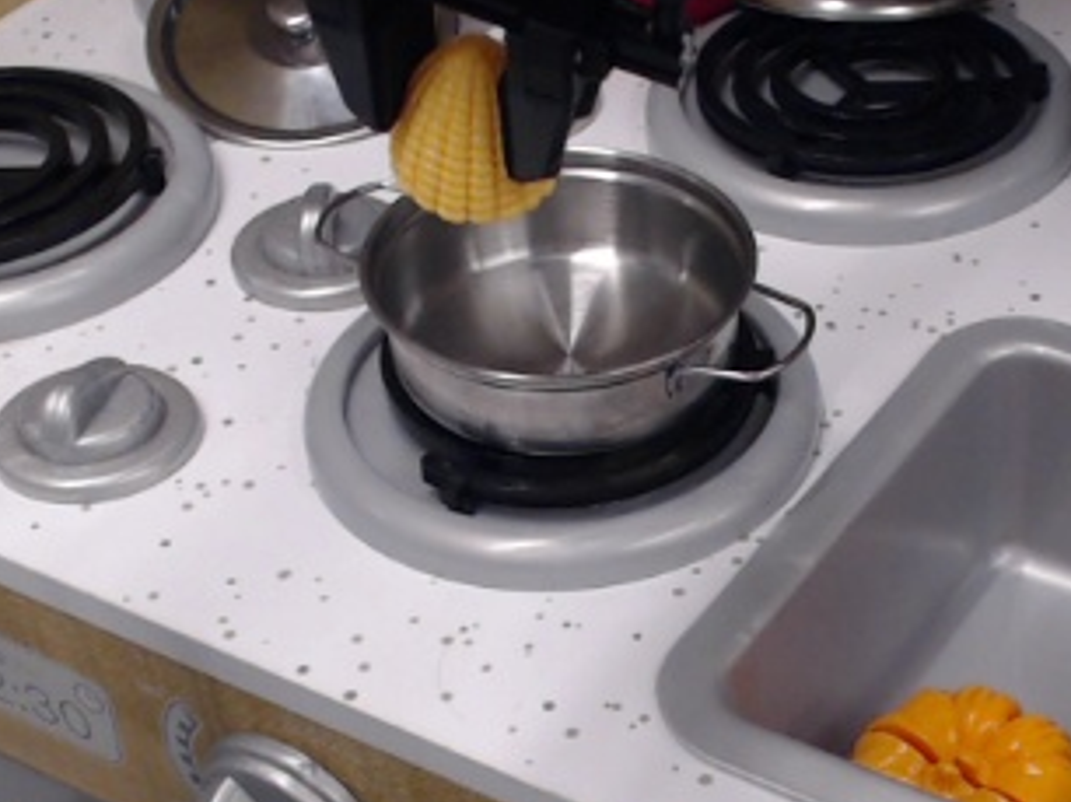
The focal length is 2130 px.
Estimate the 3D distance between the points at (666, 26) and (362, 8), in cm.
6.6
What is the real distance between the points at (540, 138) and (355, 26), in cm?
4.4
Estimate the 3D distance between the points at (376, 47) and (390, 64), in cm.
1.1
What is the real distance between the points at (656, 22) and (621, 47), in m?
0.010
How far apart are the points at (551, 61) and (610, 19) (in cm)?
1.5
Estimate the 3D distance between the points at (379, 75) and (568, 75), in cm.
5.4
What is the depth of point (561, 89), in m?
0.442
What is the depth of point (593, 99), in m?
0.477
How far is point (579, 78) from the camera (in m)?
0.441
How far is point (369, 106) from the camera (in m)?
0.471
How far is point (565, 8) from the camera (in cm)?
43.2
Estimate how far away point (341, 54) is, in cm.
45.8
